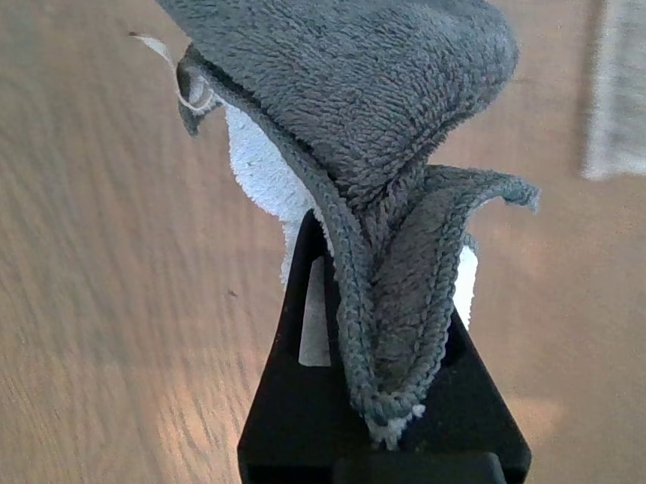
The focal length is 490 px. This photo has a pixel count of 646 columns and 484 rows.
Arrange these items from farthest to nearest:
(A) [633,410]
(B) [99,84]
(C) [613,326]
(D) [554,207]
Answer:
(A) [633,410] → (C) [613,326] → (D) [554,207] → (B) [99,84]

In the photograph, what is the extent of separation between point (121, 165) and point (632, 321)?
1.079 ft

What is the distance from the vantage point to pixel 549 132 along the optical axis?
0.27 metres

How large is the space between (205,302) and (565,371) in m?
0.25

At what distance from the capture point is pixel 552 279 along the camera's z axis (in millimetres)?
306

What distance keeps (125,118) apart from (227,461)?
25.7 cm

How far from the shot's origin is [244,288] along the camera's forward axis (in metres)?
0.30

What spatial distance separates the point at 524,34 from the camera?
24.5 centimetres

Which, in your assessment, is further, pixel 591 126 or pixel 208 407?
pixel 208 407

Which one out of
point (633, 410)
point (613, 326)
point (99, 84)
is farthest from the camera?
point (633, 410)

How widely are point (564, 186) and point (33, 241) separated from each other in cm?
30.7

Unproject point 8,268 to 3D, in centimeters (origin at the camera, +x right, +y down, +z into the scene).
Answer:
(-18.8, 1.6, 28.8)

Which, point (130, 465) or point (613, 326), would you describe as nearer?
point (613, 326)

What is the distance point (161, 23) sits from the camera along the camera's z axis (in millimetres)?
234

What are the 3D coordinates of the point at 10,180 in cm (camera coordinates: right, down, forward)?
(-17.3, -3.4, 26.6)

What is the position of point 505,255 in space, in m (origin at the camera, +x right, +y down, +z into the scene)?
(0.109, 0.008, 0.298)

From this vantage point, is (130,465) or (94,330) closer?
(94,330)

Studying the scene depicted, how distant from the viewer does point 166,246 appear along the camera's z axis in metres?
0.29

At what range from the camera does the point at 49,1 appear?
0.747ft

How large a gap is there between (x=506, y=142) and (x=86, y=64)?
0.725 ft

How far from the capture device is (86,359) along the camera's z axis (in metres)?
0.32

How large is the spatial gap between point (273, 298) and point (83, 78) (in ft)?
0.53

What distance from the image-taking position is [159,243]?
286mm
